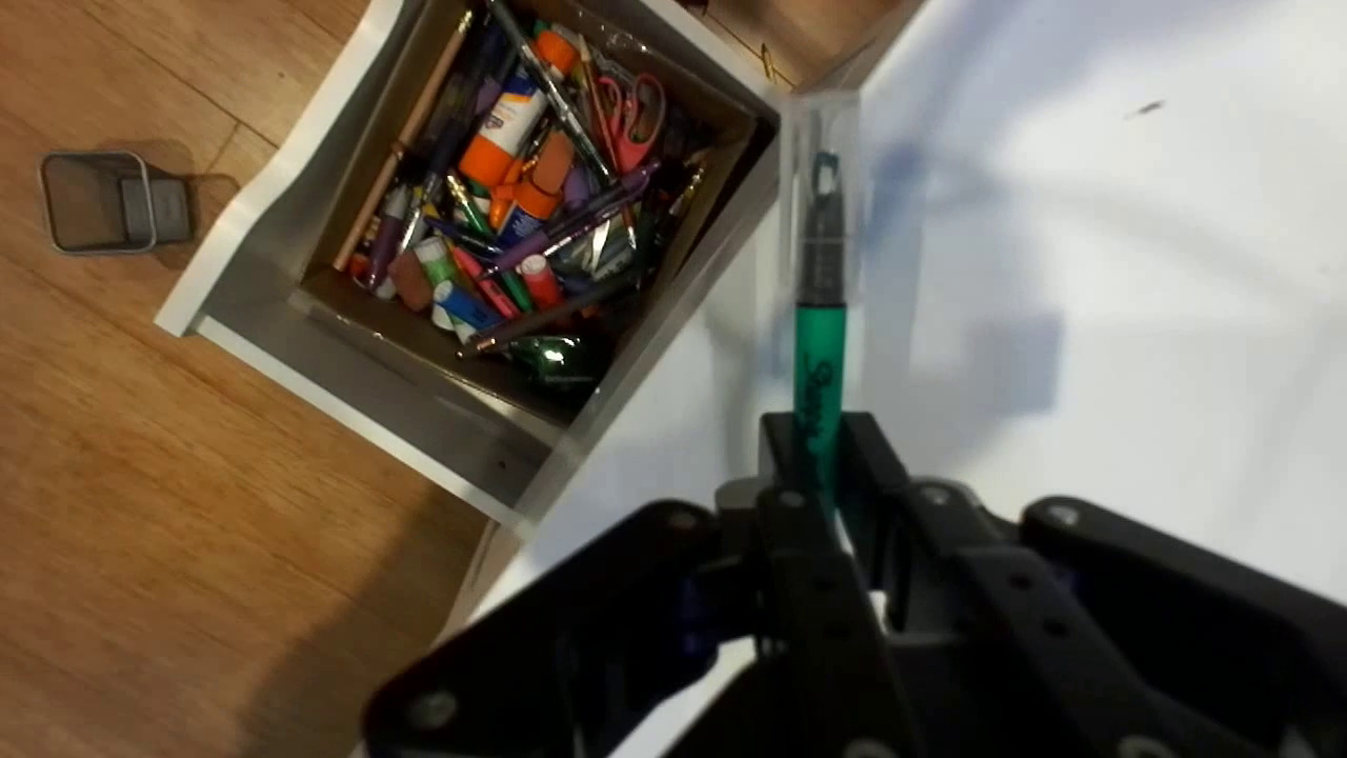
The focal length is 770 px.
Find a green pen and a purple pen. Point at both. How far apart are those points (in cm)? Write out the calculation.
Green pen: pixel (821, 130), depth ≈ 15.3 cm
Purple pen: pixel (610, 201), depth ≈ 50.5 cm
Gap across the image ≈ 10.0 cm
Depth gap = 50.5 − 15.3 = 35.2 cm
Total distance = √(gap across the image² + depth gap²) = √(10.0² + 35.2²) = 36.6 cm
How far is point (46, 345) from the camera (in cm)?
87.3
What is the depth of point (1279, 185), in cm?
20.6
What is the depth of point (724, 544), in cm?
12.4
